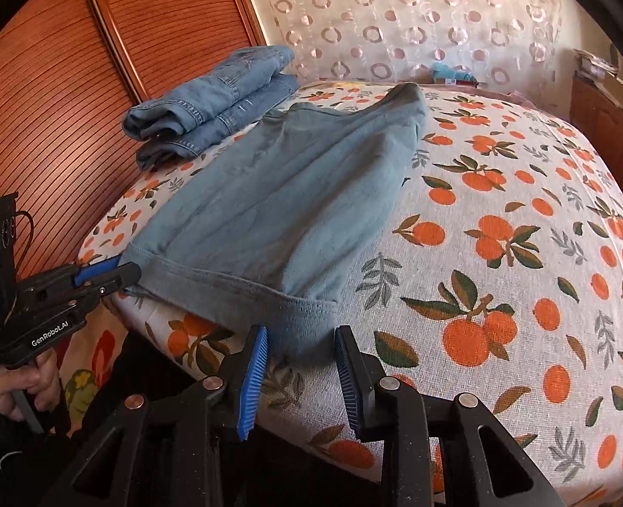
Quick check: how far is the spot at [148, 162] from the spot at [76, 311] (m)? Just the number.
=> 0.302
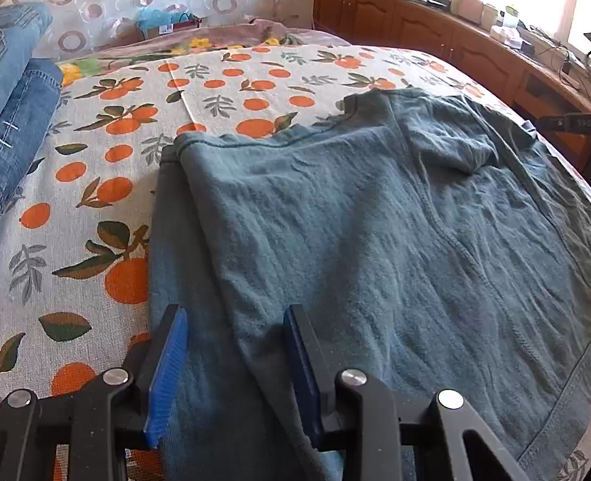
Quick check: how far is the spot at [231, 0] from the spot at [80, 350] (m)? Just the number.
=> 2.107
